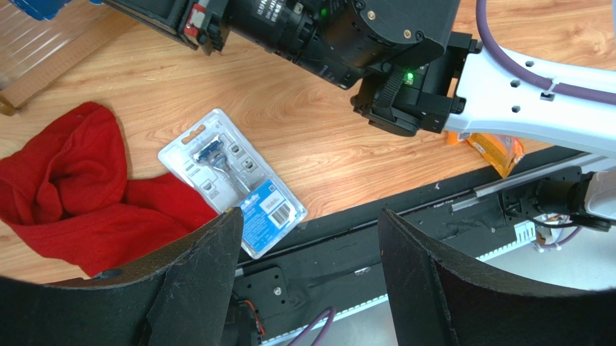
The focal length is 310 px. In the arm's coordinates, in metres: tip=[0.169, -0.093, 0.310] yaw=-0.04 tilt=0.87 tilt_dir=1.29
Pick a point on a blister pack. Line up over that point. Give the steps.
Blister pack: at (210, 156)
Spot straight below the gripper: (254, 180)
Gap right in the image ≈ -0.058 m
Gap up in the image ≈ 0.033 m
Image right, in the arm's axes = (cos(yaw), sin(yaw)) = (cos(-0.04), sin(-0.04)) = (0.999, -0.040)
Image up, in the arm's axes = (-sin(yaw), cos(yaw)) = (0.040, 0.999)
Move = gap right × image right + gap up × image up = -0.058 × (0.999, -0.040) + 0.033 × (0.040, 0.999) = (-0.057, 0.035) m
New position = tip + move = (0.169, -0.093) + (-0.057, 0.035) = (0.112, -0.058) m
Length of the move = √((-0.057)² + 0.035²) = 0.067 m
Lined up before the move (within 0.02 m)? 0.067 ≥ 0.02, so no
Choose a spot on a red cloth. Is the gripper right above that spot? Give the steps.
Red cloth: at (93, 219)
Spot straight below the gripper: (254, 180)
Gap right in the image ≈ -0.181 m
Gap up in the image ≈ -0.038 m
Image right, in the arm's axes = (cos(yaw), sin(yaw)) = (cos(-0.04), sin(-0.04)) = (0.999, -0.040)
Image up, in the arm's axes = (-sin(yaw), cos(yaw)) = (0.040, 0.999)
Move = gap right × image right + gap up × image up = -0.181 × (0.999, -0.040) + (-0.038) × (0.040, 0.999) = (-0.182, -0.031) m
New position = tip + move = (0.169, -0.093) + (-0.182, -0.031) = (-0.013, -0.124) m
Length of the move = √((-0.182)² + (-0.031)²) = 0.185 m
Lined up (within 0.02 m)? 0.185 ≥ 0.02, so no
